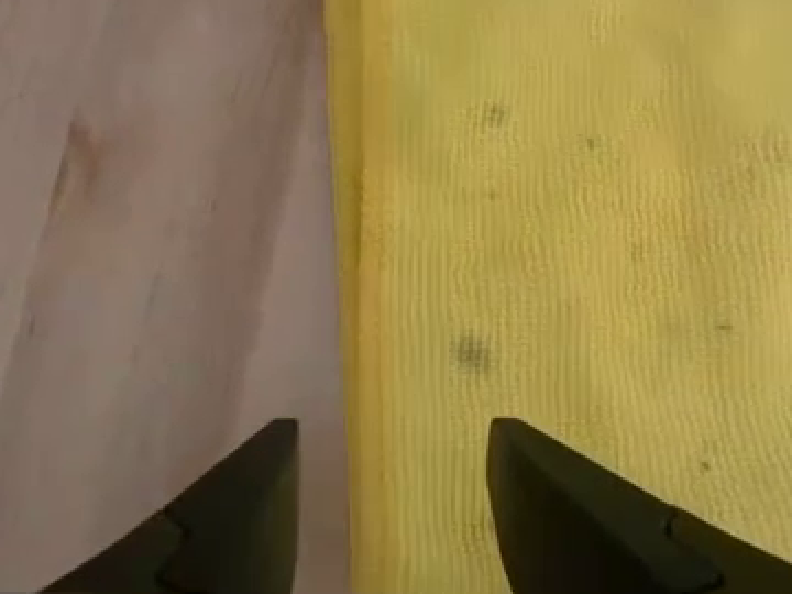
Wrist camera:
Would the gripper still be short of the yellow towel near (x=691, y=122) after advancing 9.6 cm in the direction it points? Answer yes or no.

no

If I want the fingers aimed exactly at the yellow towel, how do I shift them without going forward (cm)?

6.7 cm to the right; 4.2 cm up

